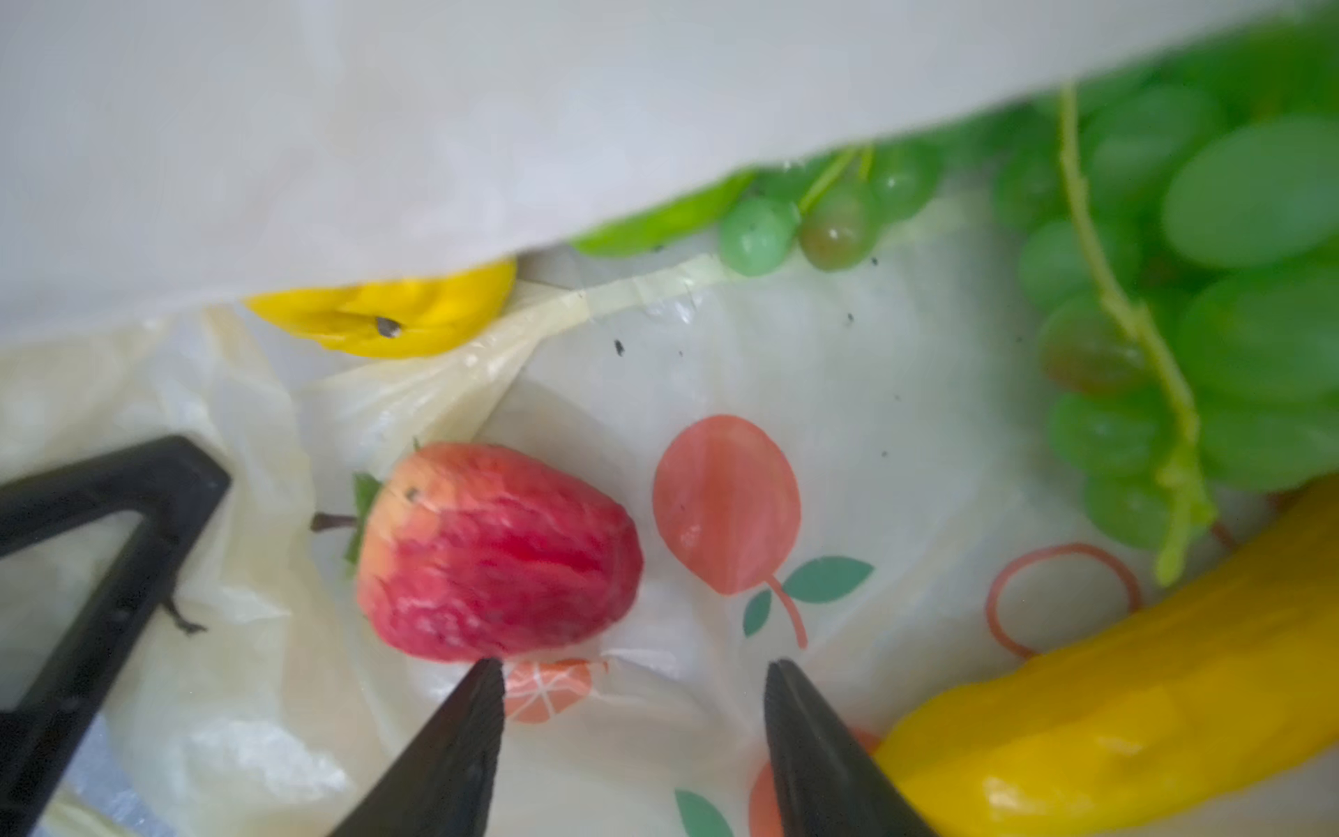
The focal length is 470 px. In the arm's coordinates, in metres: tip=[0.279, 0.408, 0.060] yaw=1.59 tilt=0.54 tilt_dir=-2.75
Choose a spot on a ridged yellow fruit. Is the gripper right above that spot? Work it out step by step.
Ridged yellow fruit: pixel (1155, 716)
Where the gripper would land: (672, 617)
Gap right in the image ≈ 0.096 m
Gap up in the image ≈ -0.001 m
Image right, in the arm's axes = (cos(yaw), sin(yaw)) = (cos(1.59), sin(1.59)) = (-0.019, 1.000)
Image up, in the arm's axes = (-sin(yaw), cos(yaw)) = (-1.000, -0.019)
Move = gap right × image right + gap up × image up = 0.096 × (-0.019, 1.000) + (-0.001) × (-1.000, -0.019) = (-0.001, 0.096) m
Target = tip + move = (0.279, 0.408) + (-0.001, 0.096) = (0.278, 0.504) m
Length of the move = √((-0.001)² + 0.096²) = 0.096 m
Lined up (within 0.02 m)? 0.096 ≥ 0.02, so no
